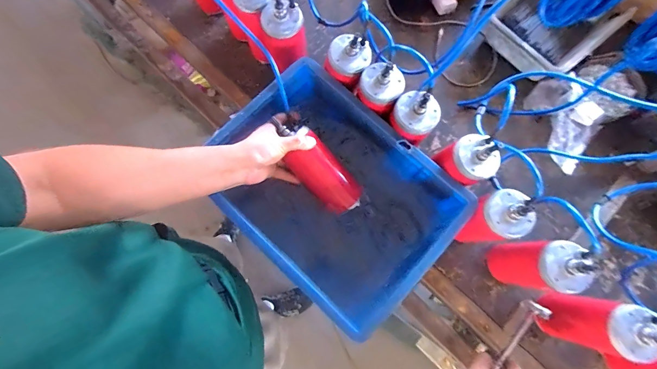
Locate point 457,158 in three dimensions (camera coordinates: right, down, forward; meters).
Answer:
(0.203, -0.041, 0.492)

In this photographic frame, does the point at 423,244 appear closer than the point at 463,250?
Yes

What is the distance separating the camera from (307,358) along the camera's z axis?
4.119 ft

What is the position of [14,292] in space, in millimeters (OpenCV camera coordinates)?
(-207, 72, 207)

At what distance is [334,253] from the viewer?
581 mm

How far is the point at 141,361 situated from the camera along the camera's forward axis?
25.2cm

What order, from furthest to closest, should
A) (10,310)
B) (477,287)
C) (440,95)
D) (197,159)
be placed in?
(440,95), (477,287), (197,159), (10,310)

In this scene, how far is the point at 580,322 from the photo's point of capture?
19.30 inches

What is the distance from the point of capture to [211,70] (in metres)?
0.709

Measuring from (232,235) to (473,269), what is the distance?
0.949 metres

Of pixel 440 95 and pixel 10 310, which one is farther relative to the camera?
pixel 440 95

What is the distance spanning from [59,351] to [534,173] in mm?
552

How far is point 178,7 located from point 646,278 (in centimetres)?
113.9

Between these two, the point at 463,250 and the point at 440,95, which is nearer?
the point at 463,250

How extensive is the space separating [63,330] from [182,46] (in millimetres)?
665

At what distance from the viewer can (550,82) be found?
66.5 centimetres

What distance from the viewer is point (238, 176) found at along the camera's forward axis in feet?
1.583

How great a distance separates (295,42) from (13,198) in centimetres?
45.6

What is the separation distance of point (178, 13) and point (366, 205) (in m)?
0.628

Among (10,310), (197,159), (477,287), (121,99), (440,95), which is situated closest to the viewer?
(10,310)

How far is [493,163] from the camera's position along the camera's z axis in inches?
19.51

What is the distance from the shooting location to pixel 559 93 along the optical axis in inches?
25.77

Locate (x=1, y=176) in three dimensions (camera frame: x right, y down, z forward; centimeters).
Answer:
(-30.0, -0.8, 28.8)
